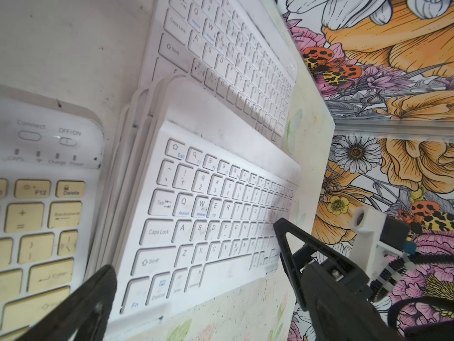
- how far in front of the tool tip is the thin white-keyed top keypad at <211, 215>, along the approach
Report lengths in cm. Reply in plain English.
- Depth-wise, along the approach, the thin white-keyed top keypad at <211, 215> lies in front of the fingers by 6.1 cm.
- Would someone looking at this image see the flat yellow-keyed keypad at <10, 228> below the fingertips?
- No.
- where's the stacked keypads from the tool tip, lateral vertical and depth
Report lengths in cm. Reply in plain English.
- For the jaws to reach the stacked keypads, they need to travel 4.7 cm to the left, 5.8 cm up and 5.8 cm forward.
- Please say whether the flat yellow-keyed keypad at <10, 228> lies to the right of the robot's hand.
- no
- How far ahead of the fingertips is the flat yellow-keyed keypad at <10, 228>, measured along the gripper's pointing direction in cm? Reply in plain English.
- The forward distance from the fingertips along the approach axis to the flat yellow-keyed keypad at <10, 228> is 1.3 cm.
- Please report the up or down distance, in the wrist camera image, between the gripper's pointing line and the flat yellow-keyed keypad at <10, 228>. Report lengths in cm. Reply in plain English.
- To bring the jaws onto the flat yellow-keyed keypad at <10, 228> vertically in the wrist view, the gripper should travel 1.7 cm up.
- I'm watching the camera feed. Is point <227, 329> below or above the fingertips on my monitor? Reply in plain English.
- Point <227, 329> appears below the fingertips in the shot.
